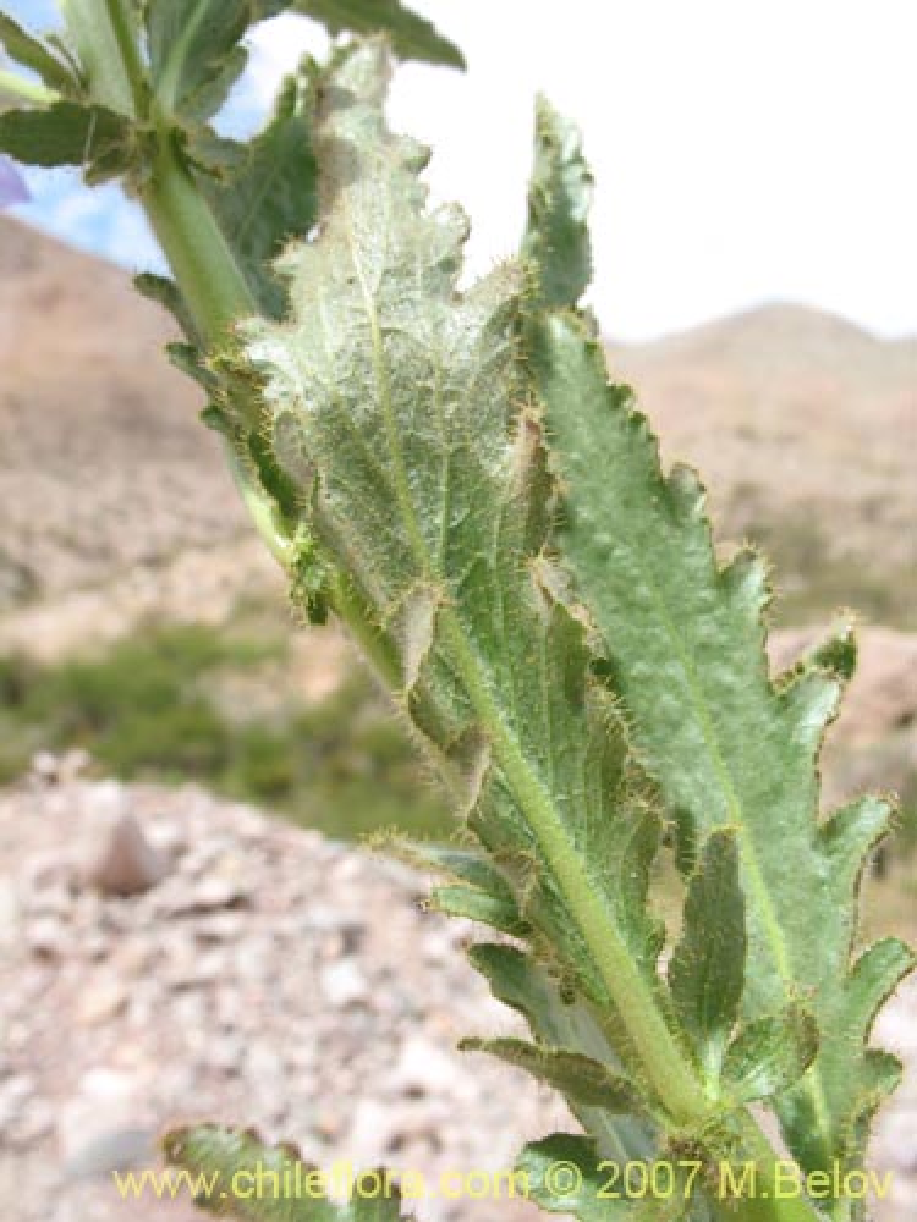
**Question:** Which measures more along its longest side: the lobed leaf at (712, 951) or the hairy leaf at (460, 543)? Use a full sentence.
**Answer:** In the comparison of the lobed leaf at (712, 951) and the hairy leaf at (460, 543), the larger is the hairy leaf.

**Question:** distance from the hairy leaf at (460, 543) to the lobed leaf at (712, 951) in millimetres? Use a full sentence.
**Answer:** The real-world distance between the hairy leaf at (460, 543) and the lobed leaf at (712, 951) is approximately 41 mm.

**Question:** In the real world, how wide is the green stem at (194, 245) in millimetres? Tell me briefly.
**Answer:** Measured across, the green stem at (194, 245) comes to 6 mm.

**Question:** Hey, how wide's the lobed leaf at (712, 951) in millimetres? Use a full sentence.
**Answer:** The estimated width of the lobed leaf at (712, 951) is 6 mm.

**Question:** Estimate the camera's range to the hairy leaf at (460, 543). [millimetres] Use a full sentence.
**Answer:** The distance between the lens and the hairy leaf at (460, 543) is 199 mm.

